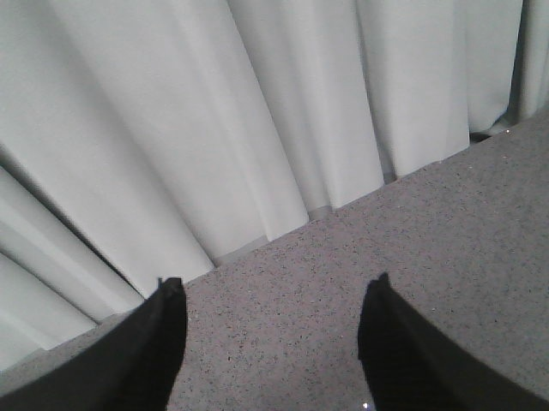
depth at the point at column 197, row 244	597 mm
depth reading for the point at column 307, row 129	545 mm
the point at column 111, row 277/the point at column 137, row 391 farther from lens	the point at column 111, row 277
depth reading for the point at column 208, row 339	550 mm
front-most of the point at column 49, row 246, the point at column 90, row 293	the point at column 49, row 246
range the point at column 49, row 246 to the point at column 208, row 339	224 mm
